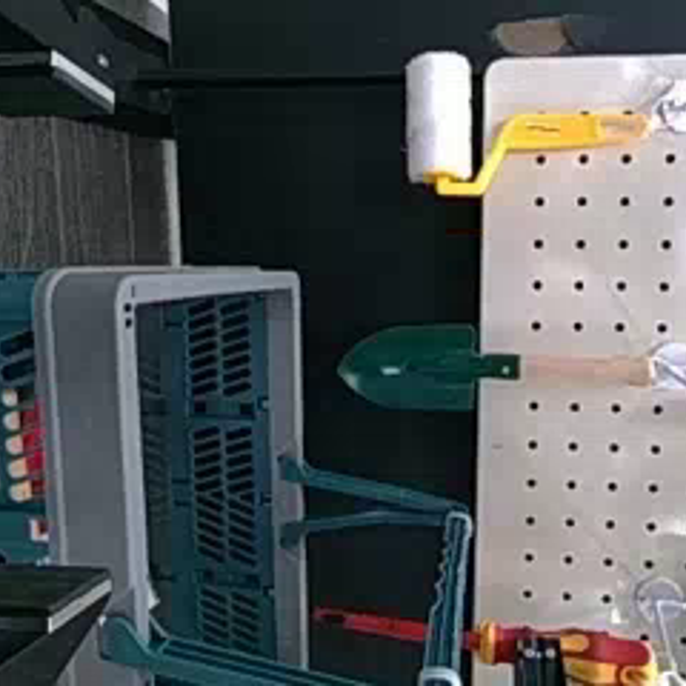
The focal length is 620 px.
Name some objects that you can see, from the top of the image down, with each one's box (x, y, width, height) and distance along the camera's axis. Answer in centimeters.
- yellow paint roller: [406, 51, 246, 146]; 39.9 cm
- teal plastic basket: [137, 294, 140, 363]; 41.1 cm
- green garden trowel: [337, 326, 320, 86]; 43.0 cm

